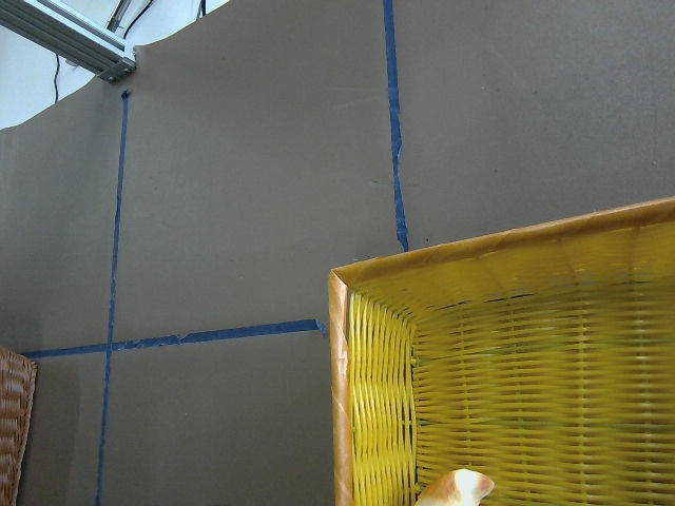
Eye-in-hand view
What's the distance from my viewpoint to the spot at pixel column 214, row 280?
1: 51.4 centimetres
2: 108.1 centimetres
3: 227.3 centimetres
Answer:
1
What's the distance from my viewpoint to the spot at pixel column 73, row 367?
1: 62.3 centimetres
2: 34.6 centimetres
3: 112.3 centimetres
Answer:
1
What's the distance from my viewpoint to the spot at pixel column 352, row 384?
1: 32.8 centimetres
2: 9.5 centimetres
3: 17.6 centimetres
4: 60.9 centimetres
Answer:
1
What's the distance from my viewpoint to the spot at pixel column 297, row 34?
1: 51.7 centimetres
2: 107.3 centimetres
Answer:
1
